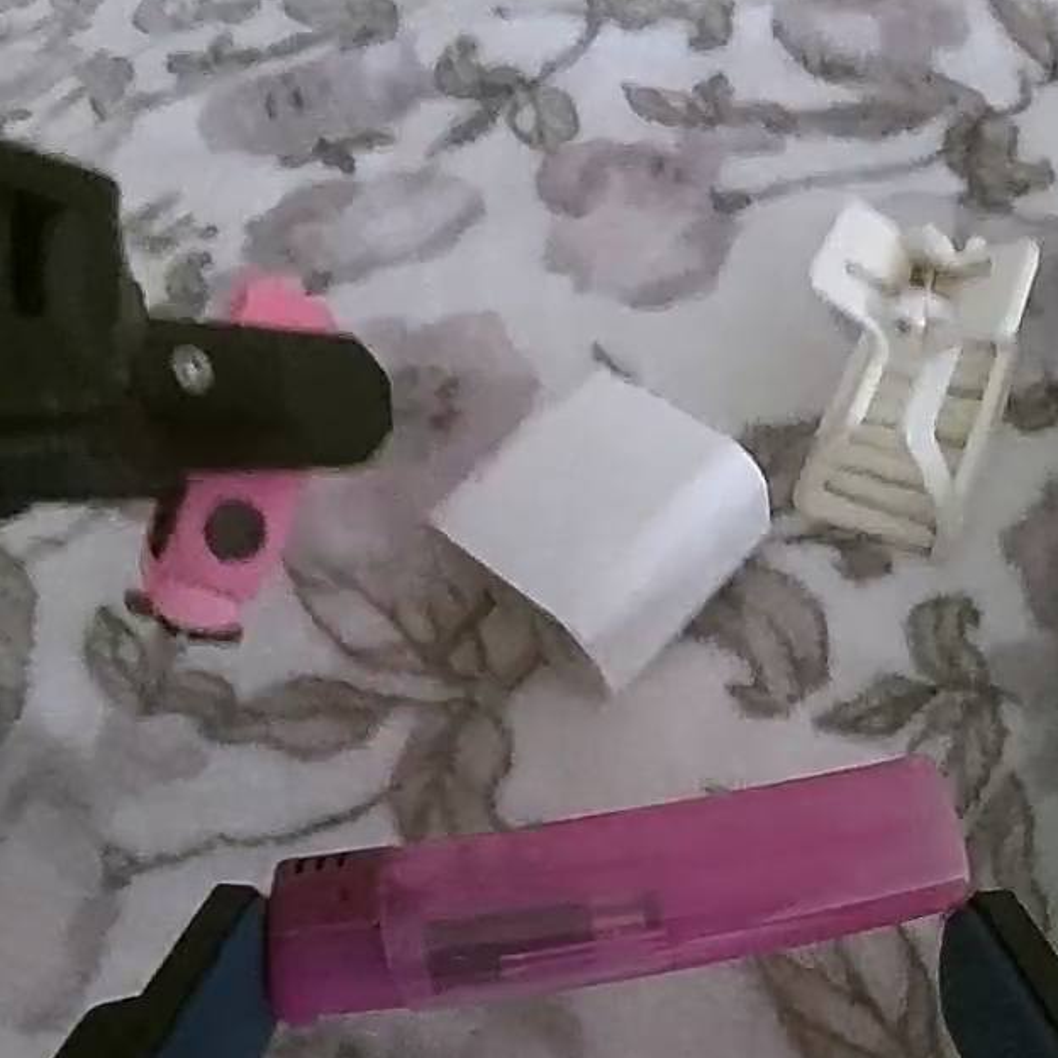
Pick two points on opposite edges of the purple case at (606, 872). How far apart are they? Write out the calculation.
True span ≈ 1.9 cm
Edge pixels: (597, 814), (625, 981)
Span in the image = √((625 − 597)² + (981 − 814)²) = 169 px
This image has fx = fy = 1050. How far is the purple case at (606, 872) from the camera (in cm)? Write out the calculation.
Distance from the camera = focal length × true span / span in the image = 1050 × 1.9 / 169 = 11.8 cm
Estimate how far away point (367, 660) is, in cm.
19.3
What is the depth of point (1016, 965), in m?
0.094
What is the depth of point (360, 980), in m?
0.109
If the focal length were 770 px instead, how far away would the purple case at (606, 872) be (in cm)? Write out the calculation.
Distance from the camera = focal length × true span / span in the image = 770 × 1.9 / 169 = 8.7 cm
